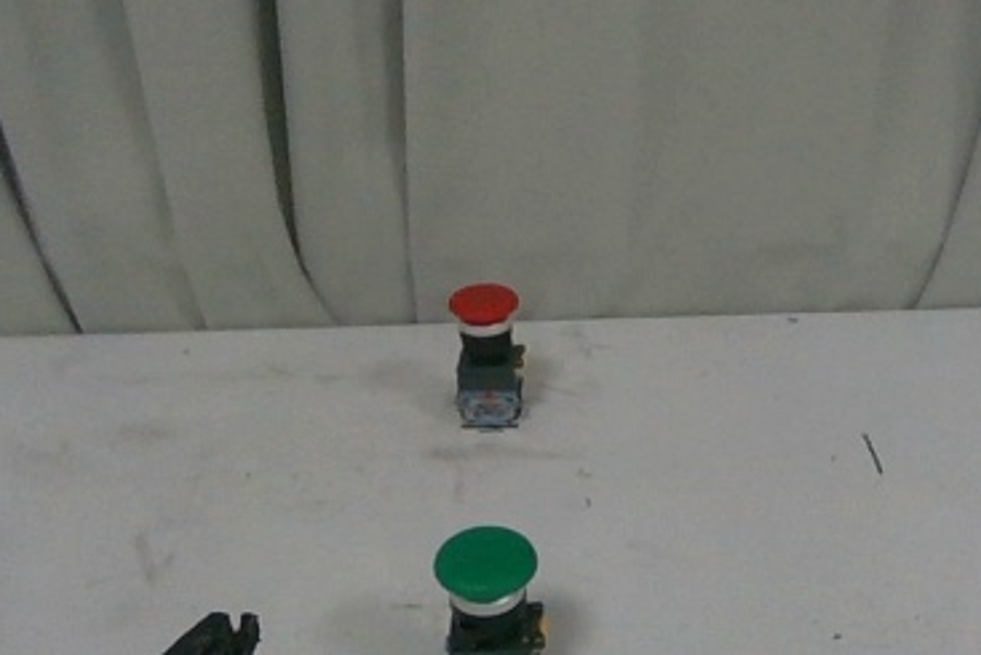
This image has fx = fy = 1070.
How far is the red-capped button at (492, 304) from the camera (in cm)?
57.5
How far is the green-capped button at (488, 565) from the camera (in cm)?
39.2
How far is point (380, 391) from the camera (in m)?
0.64
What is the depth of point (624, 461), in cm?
57.1
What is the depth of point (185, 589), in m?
0.49
